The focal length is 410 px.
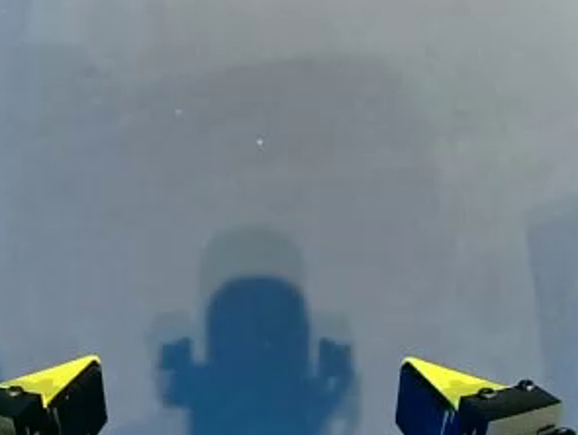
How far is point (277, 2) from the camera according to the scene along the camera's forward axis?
297 mm

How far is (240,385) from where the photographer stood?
0.860 ft

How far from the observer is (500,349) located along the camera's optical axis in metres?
0.278

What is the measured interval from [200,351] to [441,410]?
0.210 m

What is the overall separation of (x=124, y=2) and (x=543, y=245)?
0.397 metres

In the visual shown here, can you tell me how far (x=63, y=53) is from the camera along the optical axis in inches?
11.01

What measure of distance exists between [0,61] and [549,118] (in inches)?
18.99

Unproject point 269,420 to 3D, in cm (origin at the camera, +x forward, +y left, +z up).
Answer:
(26.1, 1.1, -14.0)

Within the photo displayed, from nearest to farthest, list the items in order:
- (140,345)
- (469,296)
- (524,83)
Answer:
(140,345) → (469,296) → (524,83)

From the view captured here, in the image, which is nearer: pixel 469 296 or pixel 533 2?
pixel 469 296

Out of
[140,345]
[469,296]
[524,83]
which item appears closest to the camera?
[140,345]

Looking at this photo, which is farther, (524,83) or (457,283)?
(524,83)

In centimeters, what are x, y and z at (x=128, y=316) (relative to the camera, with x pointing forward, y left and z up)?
(26.1, 10.9, -6.8)

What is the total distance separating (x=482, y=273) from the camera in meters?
0.284

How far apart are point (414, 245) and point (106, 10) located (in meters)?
0.305

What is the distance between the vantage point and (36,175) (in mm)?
267

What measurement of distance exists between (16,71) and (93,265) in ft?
0.596

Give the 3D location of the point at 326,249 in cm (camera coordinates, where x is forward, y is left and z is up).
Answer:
(27.7, -2.5, -2.2)

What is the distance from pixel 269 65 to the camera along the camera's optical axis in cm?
29.0

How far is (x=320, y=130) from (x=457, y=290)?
0.502 ft

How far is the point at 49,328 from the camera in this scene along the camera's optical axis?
0.255m

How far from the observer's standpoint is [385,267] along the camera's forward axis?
279 millimetres

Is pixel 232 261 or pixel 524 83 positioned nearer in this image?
pixel 232 261
